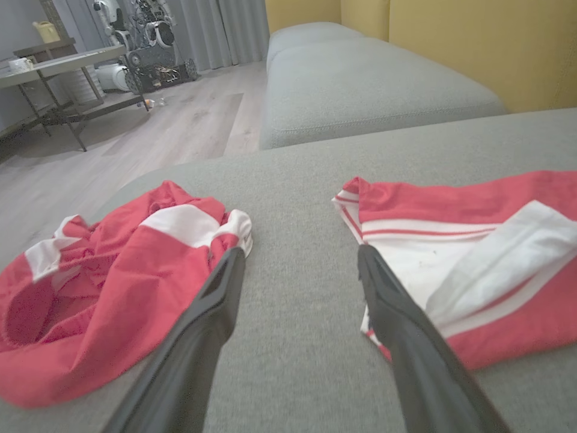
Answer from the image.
[request] How far is pixel (484, 182) from me, looking through this camera?
[reply] Around 298 millimeters
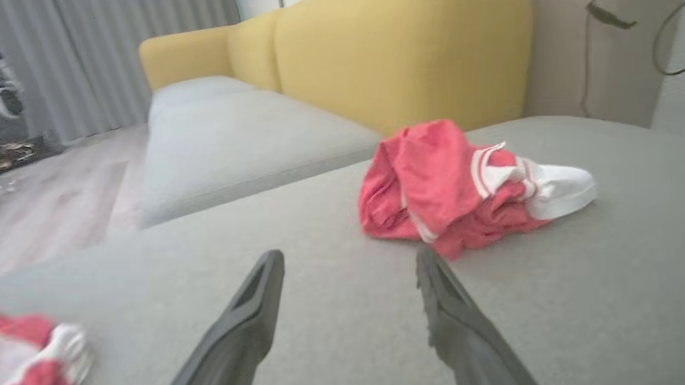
[request] How far is pixel (107, 100) from me, looking through this camera?
[reply] Around 3194 millimeters
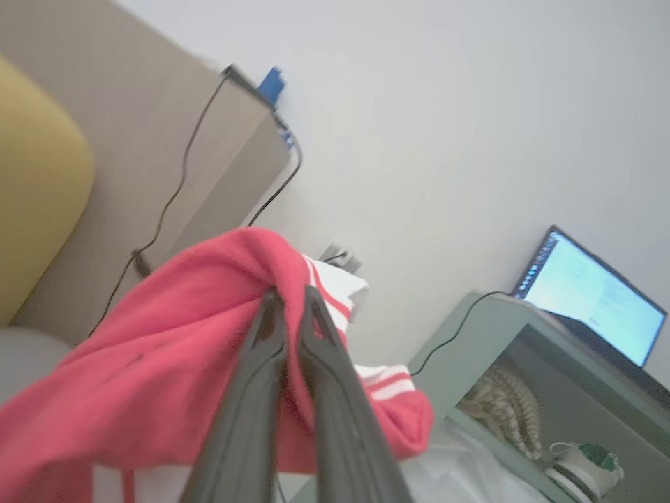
[request] How far is pixel (539, 293) from me, looking through this camera?
[reply] Around 859 millimeters
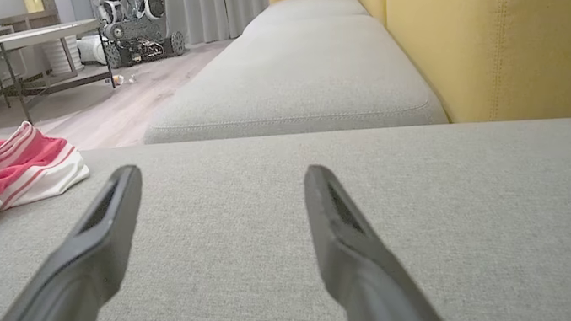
[request] How far is pixel (445, 218) from me, looking through this camera?
[reply] Around 345 millimeters
